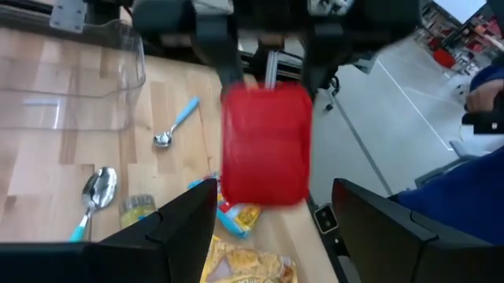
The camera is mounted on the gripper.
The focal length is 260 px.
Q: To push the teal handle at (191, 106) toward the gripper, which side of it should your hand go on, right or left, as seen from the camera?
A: left
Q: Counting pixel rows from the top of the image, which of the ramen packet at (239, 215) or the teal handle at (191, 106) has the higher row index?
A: the ramen packet
